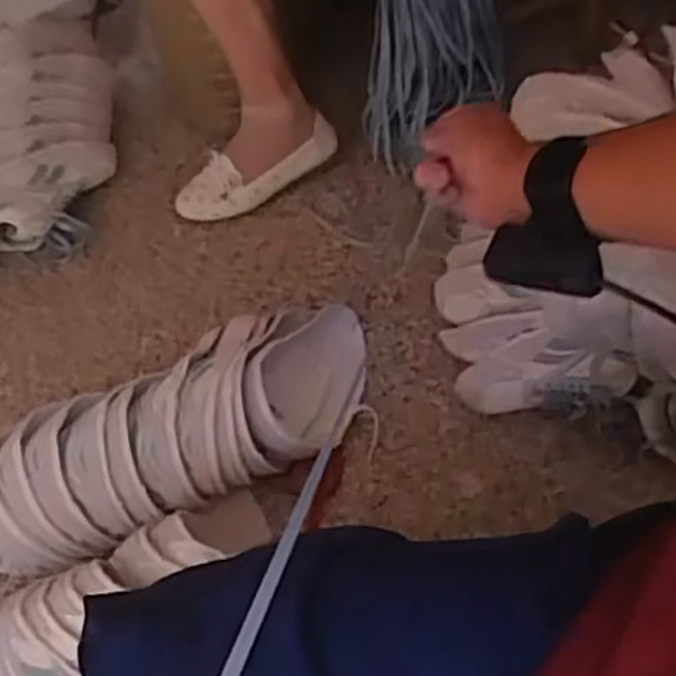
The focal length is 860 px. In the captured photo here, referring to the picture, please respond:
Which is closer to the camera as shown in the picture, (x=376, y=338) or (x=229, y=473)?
(x=229, y=473)

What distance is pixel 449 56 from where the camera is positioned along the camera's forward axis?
111.0 cm

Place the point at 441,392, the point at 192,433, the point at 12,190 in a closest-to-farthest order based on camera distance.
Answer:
the point at 192,433
the point at 441,392
the point at 12,190

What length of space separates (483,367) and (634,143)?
444mm

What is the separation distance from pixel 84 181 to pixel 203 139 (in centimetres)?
17.9

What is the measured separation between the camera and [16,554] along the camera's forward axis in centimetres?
86.4

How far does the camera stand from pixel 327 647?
0.41 meters

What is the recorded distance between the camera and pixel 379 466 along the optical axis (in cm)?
95.2

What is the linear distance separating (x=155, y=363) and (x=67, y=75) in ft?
1.50

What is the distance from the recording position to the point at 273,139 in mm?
1128

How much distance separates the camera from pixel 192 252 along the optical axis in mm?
1168

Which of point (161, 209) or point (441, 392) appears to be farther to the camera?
point (161, 209)

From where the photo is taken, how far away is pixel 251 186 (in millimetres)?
1173

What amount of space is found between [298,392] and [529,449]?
0.26 m

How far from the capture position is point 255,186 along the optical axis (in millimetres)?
1171

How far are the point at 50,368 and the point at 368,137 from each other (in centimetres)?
51.0

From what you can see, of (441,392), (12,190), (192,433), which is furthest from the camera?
(12,190)

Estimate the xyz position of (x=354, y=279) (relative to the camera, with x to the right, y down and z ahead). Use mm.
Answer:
(21, -71, 1109)

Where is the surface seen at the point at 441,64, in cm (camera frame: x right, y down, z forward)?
(13.0, -33.9, 111.5)

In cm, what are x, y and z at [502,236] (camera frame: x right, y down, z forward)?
(10.3, -6.1, 54.2)

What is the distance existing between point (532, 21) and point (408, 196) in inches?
10.56

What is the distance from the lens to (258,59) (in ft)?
3.67

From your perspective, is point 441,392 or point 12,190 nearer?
point 441,392
